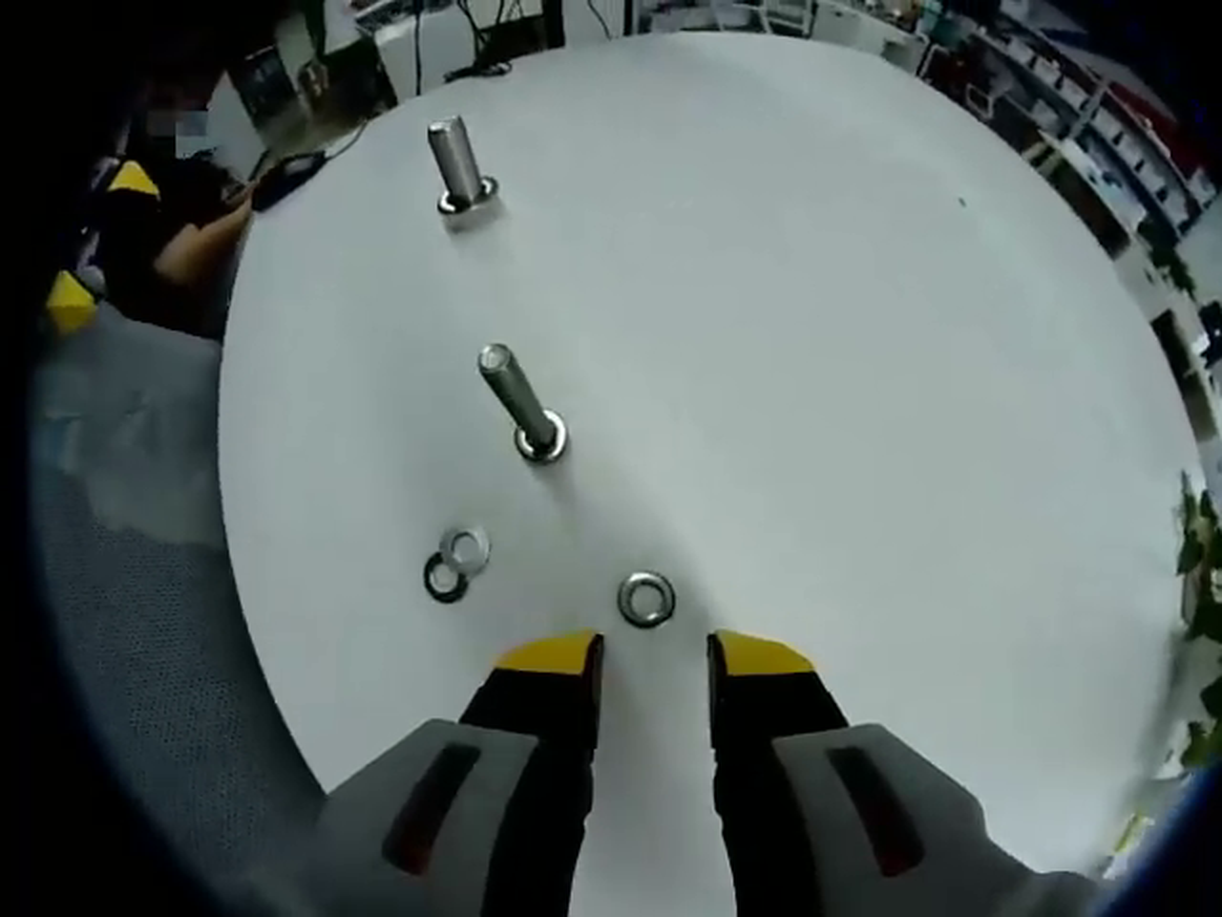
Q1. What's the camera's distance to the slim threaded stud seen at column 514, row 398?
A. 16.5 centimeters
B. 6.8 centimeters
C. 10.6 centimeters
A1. C

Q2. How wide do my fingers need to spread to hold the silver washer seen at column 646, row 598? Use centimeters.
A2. 1.9 centimeters.

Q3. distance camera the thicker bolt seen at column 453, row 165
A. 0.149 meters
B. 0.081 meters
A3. A

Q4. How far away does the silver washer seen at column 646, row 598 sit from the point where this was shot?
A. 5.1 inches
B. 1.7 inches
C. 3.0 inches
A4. A

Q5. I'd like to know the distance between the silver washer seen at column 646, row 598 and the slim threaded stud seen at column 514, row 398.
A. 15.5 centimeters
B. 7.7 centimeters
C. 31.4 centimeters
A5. B

